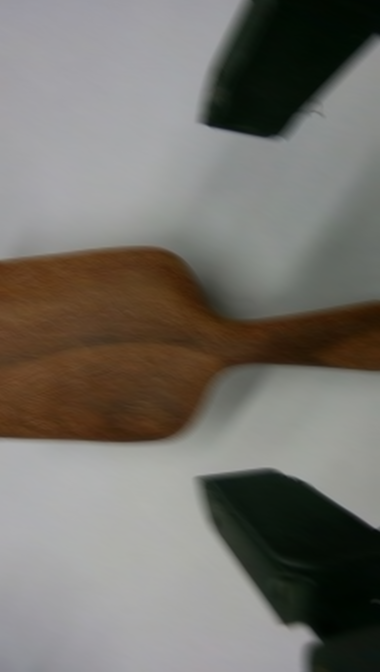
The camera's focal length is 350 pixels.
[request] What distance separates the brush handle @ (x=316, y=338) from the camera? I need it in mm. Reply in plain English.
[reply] The brush handle @ (x=316, y=338) sits about 121 mm away.
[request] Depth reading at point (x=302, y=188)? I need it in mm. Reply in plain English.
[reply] It's about 143 mm away.
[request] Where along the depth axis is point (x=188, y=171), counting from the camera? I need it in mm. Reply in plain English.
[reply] 160 mm.
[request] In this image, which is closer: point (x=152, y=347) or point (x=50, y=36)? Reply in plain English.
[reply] The closer one is point (x=152, y=347).
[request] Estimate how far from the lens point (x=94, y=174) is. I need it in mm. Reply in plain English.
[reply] Close to 178 mm.
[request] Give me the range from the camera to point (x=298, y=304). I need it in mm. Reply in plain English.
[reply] About 148 mm from the camera.
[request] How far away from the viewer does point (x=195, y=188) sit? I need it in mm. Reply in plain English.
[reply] It's about 160 mm away.
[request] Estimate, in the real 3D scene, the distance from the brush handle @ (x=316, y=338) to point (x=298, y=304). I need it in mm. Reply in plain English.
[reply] Around 31 mm.
